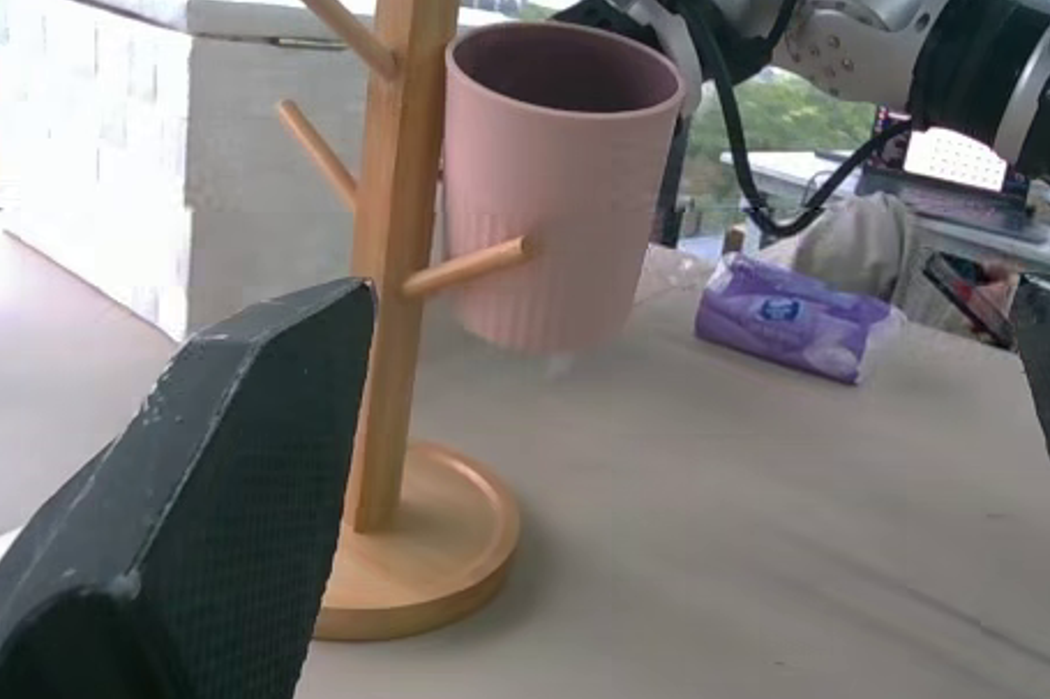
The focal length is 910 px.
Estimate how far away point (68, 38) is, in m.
0.49
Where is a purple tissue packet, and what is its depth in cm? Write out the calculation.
Pixel: (774, 312)
Edges: (705, 291), (872, 345)
Size in the image = √((872 − 705)² + (345 − 291)²) = 176 px
Actual size ≈ 11.9 cm
Distance from the camera = focal length × actual size / size in the image = 910 × 11.9 / 176 = 61.5 cm
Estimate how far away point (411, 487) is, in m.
0.37
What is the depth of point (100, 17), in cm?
47.3
